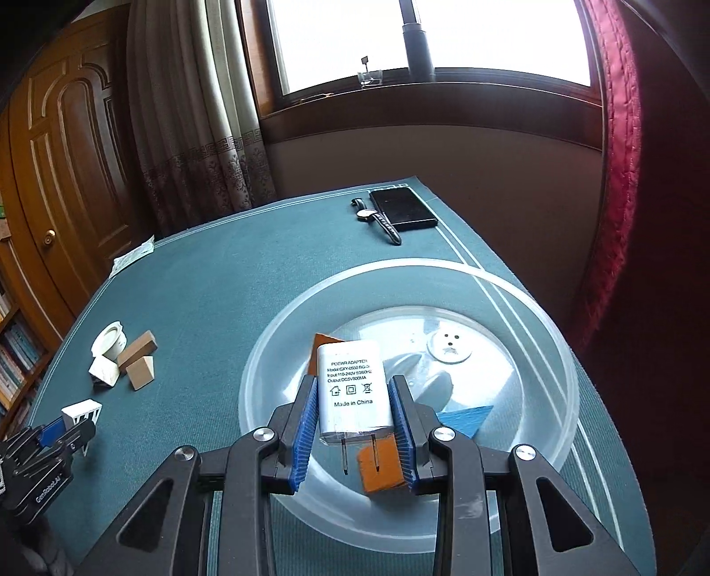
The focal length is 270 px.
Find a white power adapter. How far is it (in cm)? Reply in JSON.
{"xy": [353, 398], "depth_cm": 10.4}
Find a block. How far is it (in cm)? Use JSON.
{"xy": [144, 344], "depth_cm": 24.4}
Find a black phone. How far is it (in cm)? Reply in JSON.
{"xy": [400, 204], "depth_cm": 41.0}
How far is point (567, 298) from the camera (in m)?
0.60
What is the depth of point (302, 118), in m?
0.67
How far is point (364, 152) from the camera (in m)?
0.67
